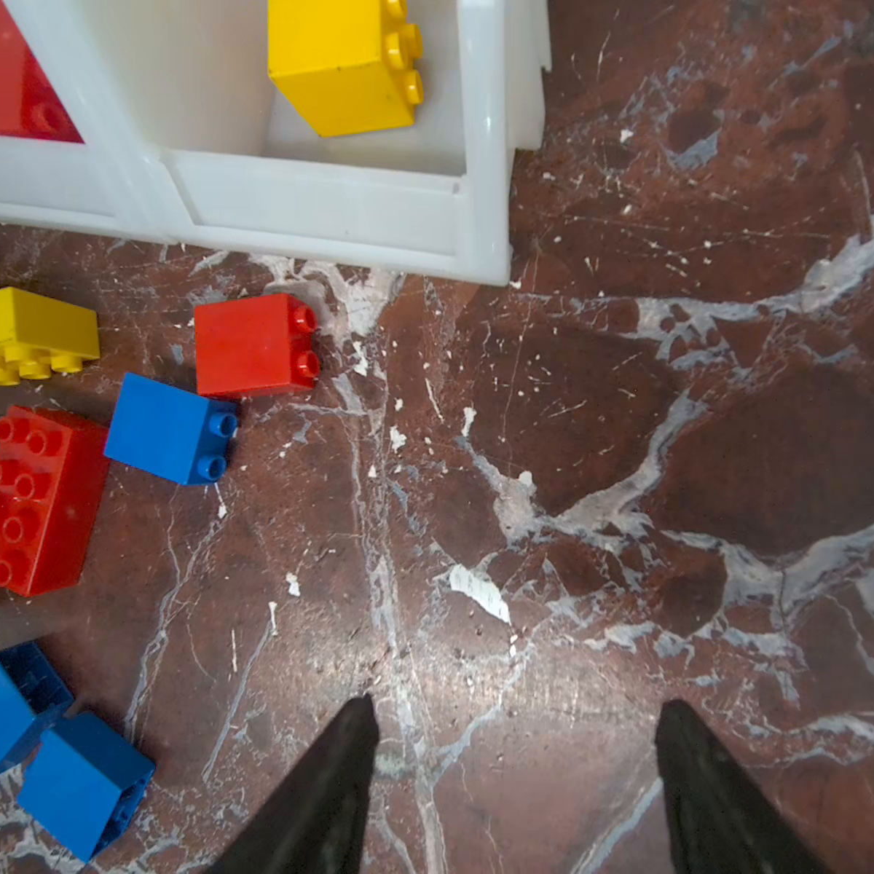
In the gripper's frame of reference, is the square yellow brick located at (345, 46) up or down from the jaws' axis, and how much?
The gripper should go 0.121 m up.
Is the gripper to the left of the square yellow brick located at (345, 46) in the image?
Nope.
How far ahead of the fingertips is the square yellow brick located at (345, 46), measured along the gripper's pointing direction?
0.129 m in the pointing direction.
